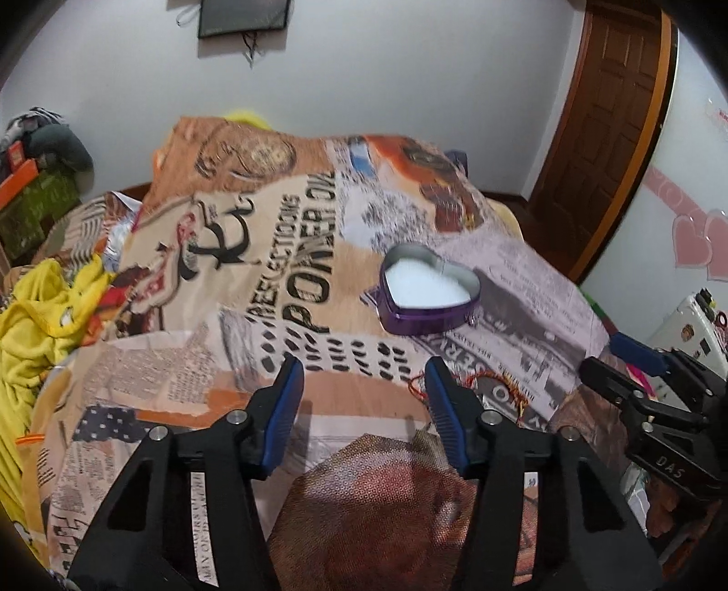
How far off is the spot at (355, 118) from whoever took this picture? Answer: About 123.1cm
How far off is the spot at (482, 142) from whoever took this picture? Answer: About 152.3cm
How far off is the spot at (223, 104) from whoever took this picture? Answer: About 96.3cm
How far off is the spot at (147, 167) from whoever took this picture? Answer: About 100.1cm
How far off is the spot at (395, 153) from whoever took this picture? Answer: About 65.8cm
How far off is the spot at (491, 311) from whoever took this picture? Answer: About 27.0cm
